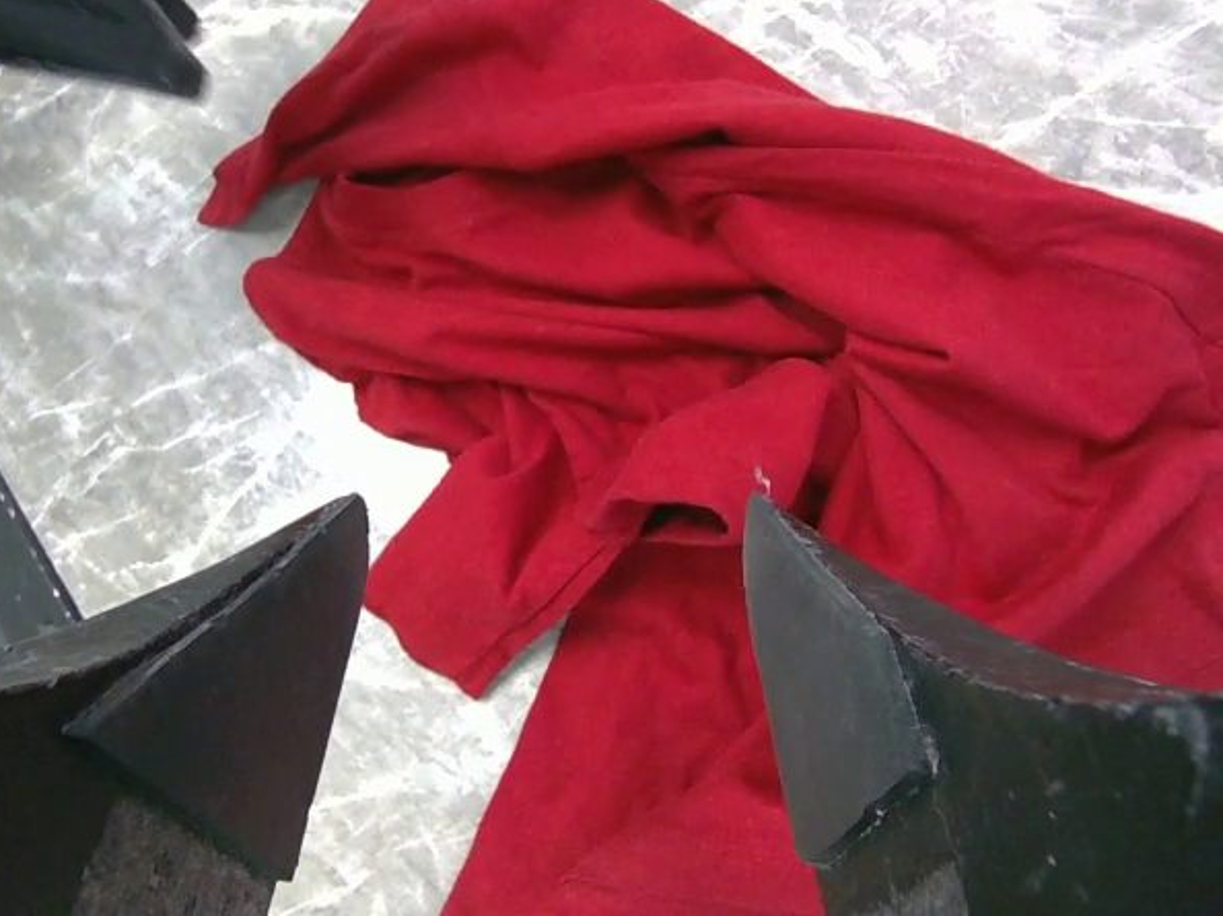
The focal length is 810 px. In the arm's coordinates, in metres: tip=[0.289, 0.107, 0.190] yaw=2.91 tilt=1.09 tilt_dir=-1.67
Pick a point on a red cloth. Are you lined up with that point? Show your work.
Red cloth: at (598, 262)
Where the gripper would land, going straight down: (662, 546)
Error right in the picture ~ -0.029 m
Error up in the picture ~ 0.113 m
Picture right, in the arm's axes = (cos(yaw), sin(yaw)) = (cos(2.91), sin(2.91)) = (-0.973, 0.230)
Picture up, in the arm's axes = (-sin(yaw), cos(yaw)) = (-0.230, -0.973)
Move = error right * picture right + error up * picture up = -0.029 * (-0.973, 0.230) + 0.113 * (-0.230, -0.973) = (0.002, -0.117) m
New position = tip + move = (0.289, 0.107) + (0.002, -0.117) = (0.291, -0.010) m
Distance to move = sqrt(0.002**2 + (-0.117)**2) = 0.117 m
Lined up (within 0.02 m)? 0.117 >= 0.02, so no
